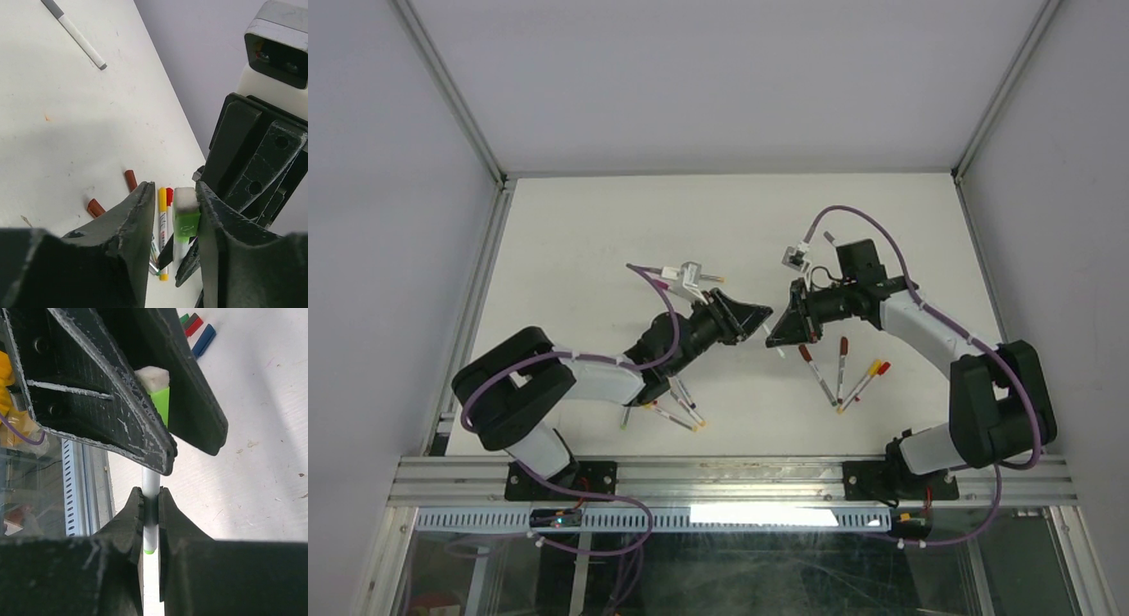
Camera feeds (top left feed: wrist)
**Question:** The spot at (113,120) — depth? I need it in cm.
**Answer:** 39.5cm

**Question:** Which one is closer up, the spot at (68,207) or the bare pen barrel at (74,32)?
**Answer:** the spot at (68,207)

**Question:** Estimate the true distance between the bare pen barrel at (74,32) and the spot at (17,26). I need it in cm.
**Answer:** 9.2cm

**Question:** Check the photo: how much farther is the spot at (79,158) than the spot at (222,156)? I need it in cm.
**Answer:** 14.4cm

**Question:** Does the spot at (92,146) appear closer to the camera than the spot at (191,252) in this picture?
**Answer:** no

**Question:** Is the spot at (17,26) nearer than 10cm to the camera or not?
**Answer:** no

